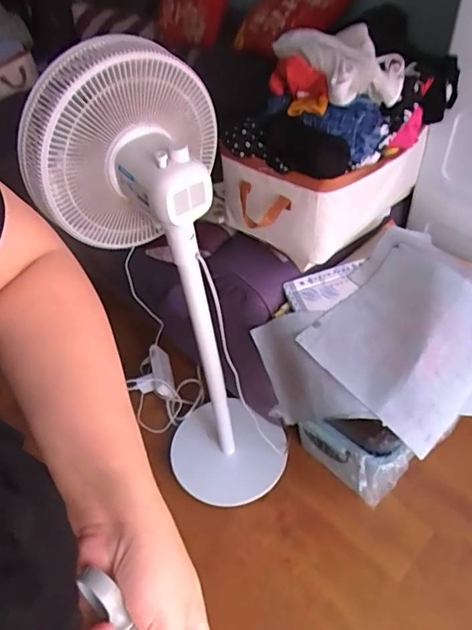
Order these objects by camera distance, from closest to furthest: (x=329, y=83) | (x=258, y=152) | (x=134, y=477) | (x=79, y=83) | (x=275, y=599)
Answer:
1. (x=134, y=477)
2. (x=79, y=83)
3. (x=329, y=83)
4. (x=258, y=152)
5. (x=275, y=599)

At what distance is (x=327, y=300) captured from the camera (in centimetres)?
108.4

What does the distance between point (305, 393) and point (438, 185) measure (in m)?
0.587

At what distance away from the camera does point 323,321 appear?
1.049 metres

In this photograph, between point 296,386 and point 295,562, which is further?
point 295,562

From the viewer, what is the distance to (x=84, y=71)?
697 mm

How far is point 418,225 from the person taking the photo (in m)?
1.270

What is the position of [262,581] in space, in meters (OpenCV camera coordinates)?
(0.065, 0.660, 1.235)

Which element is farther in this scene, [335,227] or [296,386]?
[296,386]

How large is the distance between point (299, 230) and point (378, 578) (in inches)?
35.19

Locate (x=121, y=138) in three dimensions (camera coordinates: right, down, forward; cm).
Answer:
(-17.0, -26.1, 73.8)

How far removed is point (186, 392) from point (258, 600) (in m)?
0.642

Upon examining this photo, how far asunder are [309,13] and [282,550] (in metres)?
1.483

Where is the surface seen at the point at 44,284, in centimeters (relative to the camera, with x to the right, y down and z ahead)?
(-14.7, -2.3, 38.3)

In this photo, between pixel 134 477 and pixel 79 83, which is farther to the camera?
pixel 79 83

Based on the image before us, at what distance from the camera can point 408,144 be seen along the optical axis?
100.2cm

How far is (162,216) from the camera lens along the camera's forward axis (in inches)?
29.16

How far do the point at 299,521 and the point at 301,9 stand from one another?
1.443 meters

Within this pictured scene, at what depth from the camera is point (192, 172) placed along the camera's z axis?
721 mm

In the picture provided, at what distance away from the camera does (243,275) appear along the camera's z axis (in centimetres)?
113.8

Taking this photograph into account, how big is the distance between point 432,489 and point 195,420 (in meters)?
0.697

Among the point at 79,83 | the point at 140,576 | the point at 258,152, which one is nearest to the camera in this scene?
the point at 140,576

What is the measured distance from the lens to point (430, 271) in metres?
1.048
